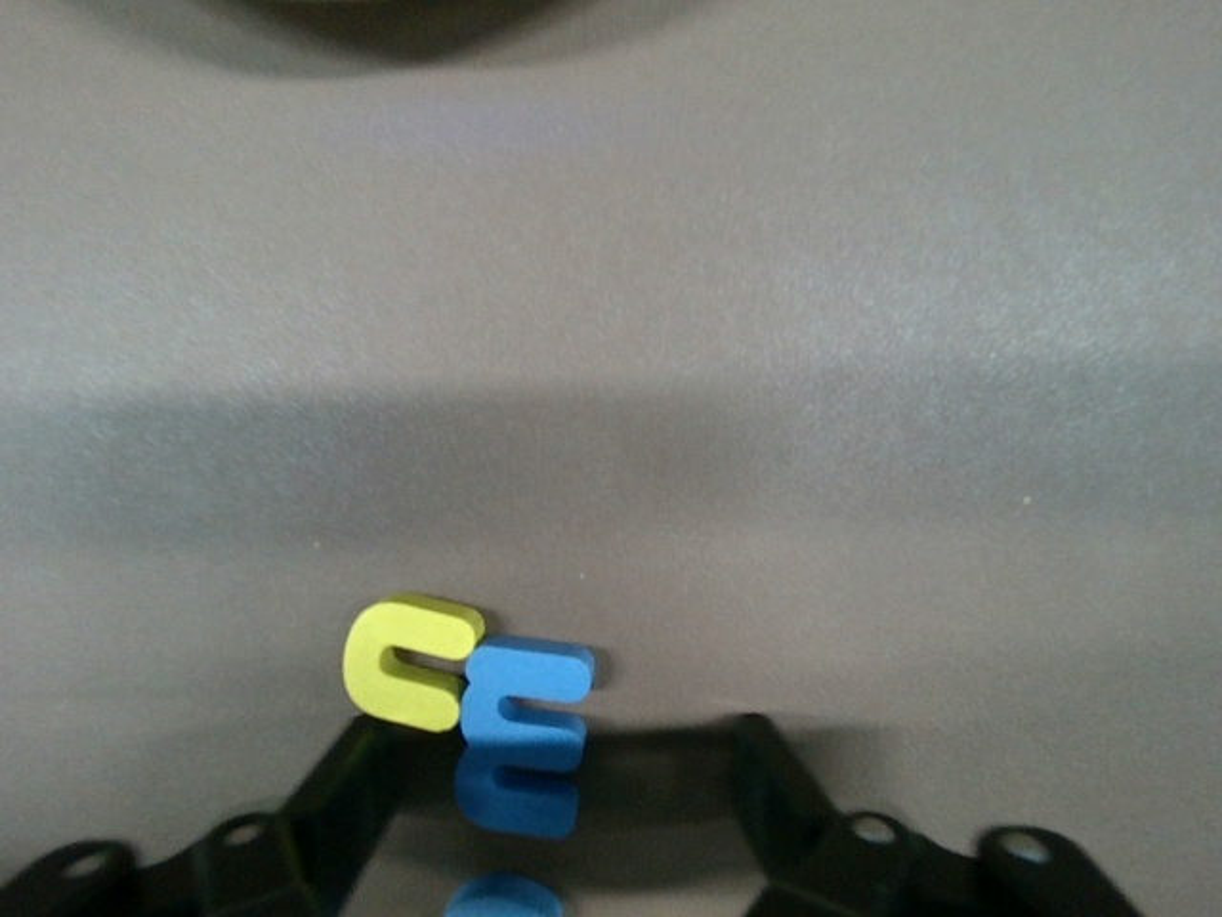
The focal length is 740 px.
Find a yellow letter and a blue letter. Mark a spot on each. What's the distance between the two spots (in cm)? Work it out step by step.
Yellow letter: at (407, 661), depth: about 14.9 cm
Blue letter: at (522, 734), depth: about 14.5 cm
Offset in the image plane: about 2.7 cm
Depth offset = 14.9 - 14.5 = 0.4 cm
Distance = sqrt(offset in the image plane^2 + depth offset^2) = sqrt(2.7^2 + 0.4^2) = 2.7 cm
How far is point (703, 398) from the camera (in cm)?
14.3
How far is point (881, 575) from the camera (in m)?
0.144
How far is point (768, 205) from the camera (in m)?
0.140
